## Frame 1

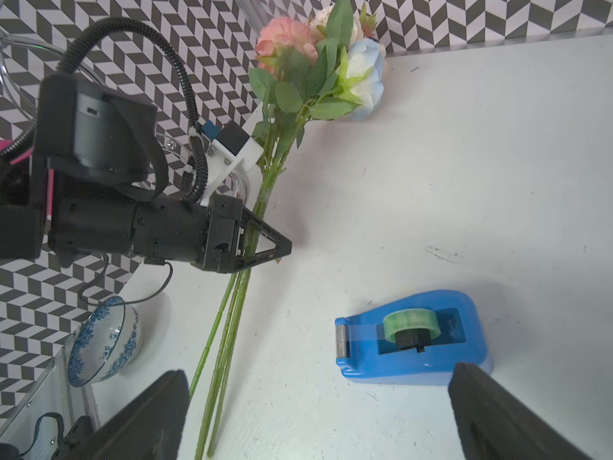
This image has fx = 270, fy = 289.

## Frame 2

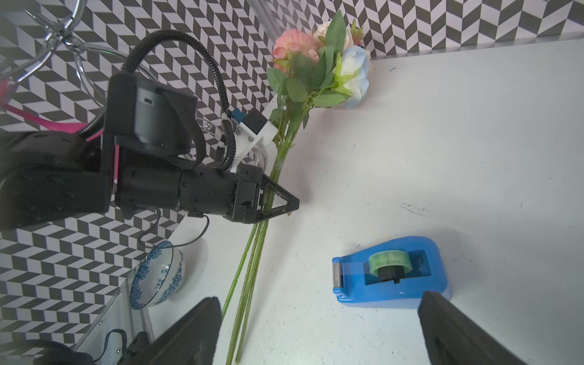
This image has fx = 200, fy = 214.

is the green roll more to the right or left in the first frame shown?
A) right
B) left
A) right
